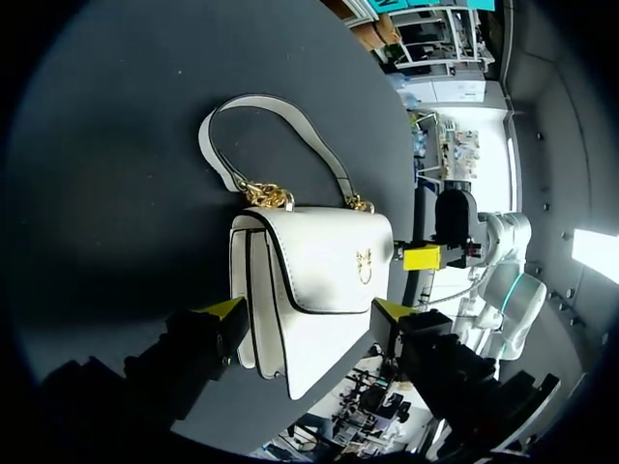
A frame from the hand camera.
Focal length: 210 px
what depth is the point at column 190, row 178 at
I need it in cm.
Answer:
10.6 centimetres
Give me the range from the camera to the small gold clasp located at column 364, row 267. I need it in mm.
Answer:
175 millimetres
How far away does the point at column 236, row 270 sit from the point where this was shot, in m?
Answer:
0.125 metres
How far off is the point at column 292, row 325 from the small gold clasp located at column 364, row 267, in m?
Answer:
0.091 metres
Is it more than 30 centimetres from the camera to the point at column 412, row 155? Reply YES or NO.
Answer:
YES
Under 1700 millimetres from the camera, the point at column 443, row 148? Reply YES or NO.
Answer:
NO
